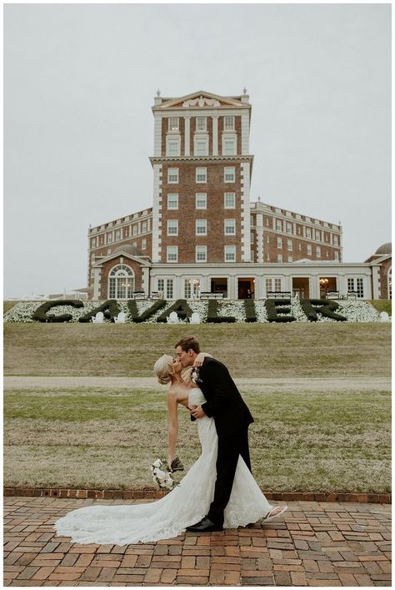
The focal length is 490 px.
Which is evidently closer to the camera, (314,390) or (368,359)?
(314,390)

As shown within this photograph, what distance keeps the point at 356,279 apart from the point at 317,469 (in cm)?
3796

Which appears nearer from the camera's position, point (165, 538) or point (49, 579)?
point (49, 579)

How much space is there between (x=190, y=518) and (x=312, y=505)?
1.78m

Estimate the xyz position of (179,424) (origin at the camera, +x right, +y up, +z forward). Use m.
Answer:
(-0.36, -2.61, 10.01)

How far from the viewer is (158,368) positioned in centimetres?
529

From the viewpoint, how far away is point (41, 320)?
32.5 metres

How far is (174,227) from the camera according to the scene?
4675 cm

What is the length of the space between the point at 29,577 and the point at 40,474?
2.95 m

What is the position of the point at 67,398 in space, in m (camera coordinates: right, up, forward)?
(-3.31, -2.64, 12.62)

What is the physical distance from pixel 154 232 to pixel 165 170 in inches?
244

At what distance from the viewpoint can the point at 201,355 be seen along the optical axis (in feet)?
17.4

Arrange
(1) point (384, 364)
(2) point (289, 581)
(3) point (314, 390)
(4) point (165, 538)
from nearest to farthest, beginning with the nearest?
(2) point (289, 581) < (4) point (165, 538) < (3) point (314, 390) < (1) point (384, 364)

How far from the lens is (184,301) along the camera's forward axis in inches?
1384

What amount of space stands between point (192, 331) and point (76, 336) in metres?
6.37

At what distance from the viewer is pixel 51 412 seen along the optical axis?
10.8 metres

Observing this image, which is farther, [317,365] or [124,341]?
[124,341]

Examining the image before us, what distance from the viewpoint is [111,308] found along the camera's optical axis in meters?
33.8

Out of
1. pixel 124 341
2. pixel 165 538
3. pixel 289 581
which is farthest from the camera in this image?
pixel 124 341

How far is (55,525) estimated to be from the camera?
5.34 metres

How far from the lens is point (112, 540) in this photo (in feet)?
16.1

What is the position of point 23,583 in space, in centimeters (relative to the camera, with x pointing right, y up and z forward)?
(-145, -240, 412)

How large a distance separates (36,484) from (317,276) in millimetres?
39034
